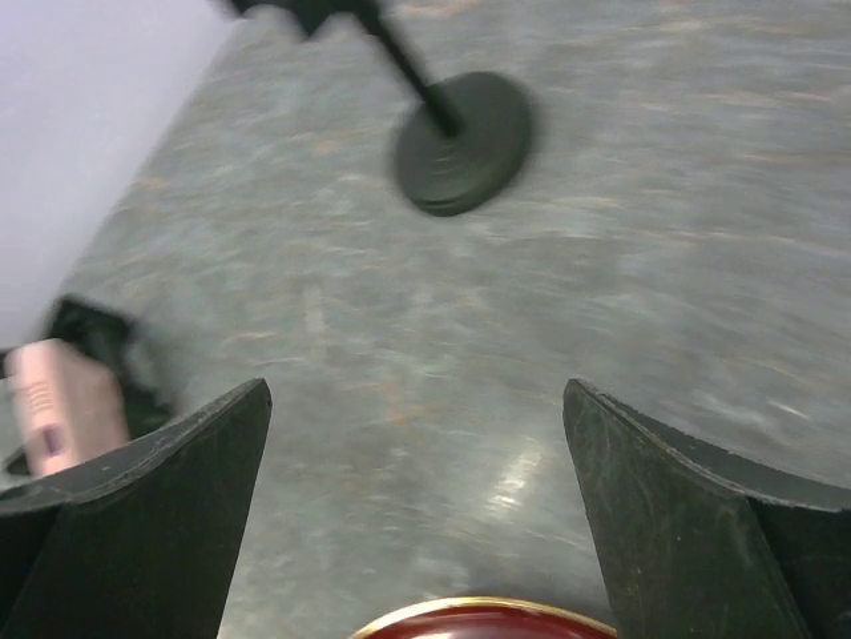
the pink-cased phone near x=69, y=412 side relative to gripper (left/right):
left
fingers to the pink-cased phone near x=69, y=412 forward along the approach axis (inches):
0.6
